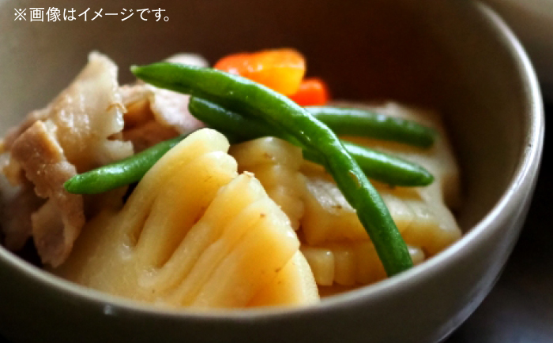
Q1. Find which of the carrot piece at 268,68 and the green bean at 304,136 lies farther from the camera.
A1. the carrot piece

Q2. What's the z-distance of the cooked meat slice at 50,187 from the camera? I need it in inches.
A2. 7.3 inches

